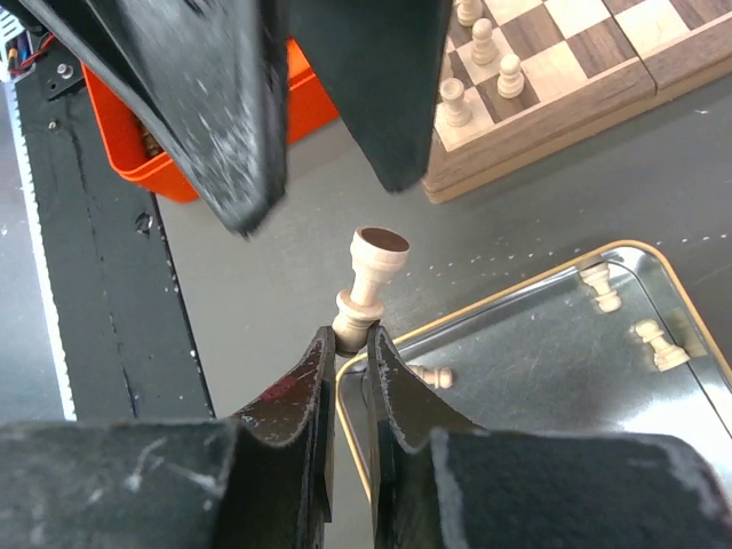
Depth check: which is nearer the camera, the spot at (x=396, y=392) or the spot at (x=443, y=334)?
the spot at (x=396, y=392)

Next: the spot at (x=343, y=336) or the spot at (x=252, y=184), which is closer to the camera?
the spot at (x=252, y=184)

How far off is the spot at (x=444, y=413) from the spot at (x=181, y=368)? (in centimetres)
approx. 30.2 cm

